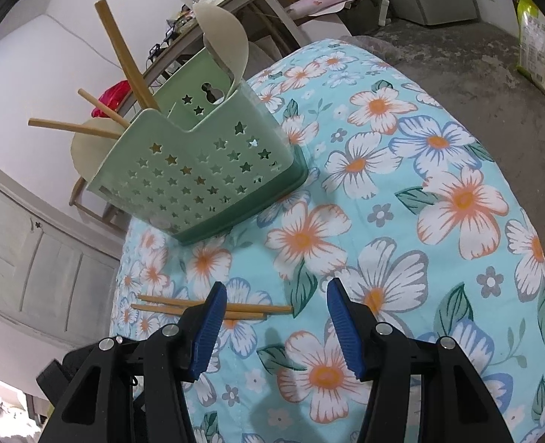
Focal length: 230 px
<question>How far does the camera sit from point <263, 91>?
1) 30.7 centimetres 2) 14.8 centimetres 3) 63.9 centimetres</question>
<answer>1</answer>
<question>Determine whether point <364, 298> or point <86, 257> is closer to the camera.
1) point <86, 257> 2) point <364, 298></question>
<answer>2</answer>
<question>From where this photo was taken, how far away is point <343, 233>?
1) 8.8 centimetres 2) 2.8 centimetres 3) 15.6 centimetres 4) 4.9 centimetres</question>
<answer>3</answer>
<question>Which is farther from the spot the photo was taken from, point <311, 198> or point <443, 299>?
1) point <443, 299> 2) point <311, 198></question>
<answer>2</answer>
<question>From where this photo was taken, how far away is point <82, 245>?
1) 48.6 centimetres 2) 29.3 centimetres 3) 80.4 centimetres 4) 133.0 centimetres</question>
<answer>4</answer>
